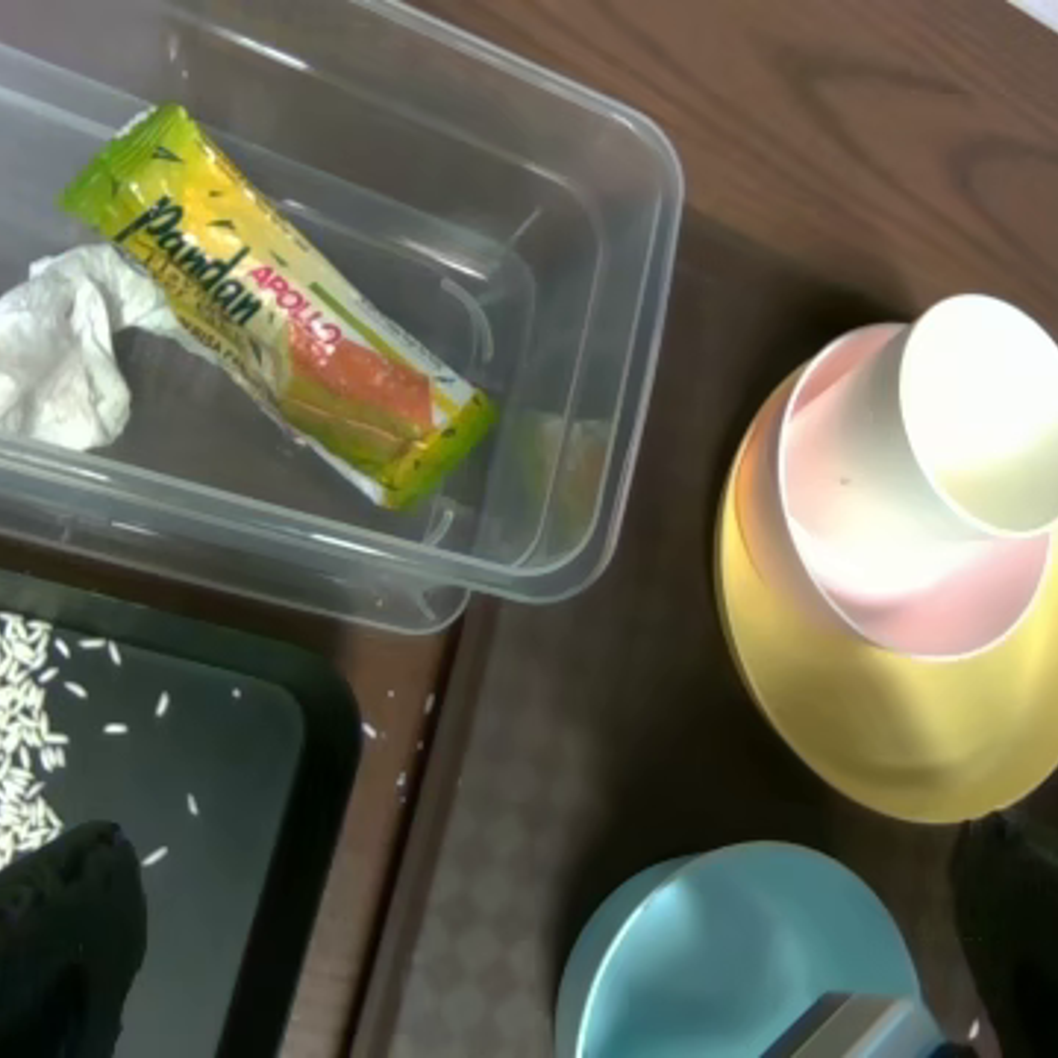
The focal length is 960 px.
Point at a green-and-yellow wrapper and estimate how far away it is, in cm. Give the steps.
Location: (342, 377)
Opposite edges: (107, 148), (446, 470)
Apparent size = sqrt((446 - 107)^2 + (470 - 148)^2) = 468 px
Real size: about 13.2 cm
Depth = focal length * real size / apparent size = 960 * 13.2 / 468 = 27.1 cm
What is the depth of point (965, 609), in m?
0.346
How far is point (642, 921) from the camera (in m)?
0.306
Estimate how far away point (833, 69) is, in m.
0.421
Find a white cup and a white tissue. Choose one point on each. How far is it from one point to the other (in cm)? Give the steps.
White cup: at (941, 439), depth: about 29.5 cm
White tissue: at (22, 377), depth: about 24.8 cm
Gap in the image plane: about 26.0 cm
Depth gap = 29.5 - 24.8 = 4.7 cm
Straight-line distance = sqrt(gap in the image plane^2 + depth gap^2) = sqrt(26.0^2 + 4.7^2) = 26.4 cm
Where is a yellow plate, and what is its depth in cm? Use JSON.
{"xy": [936, 739], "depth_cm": 37.2}
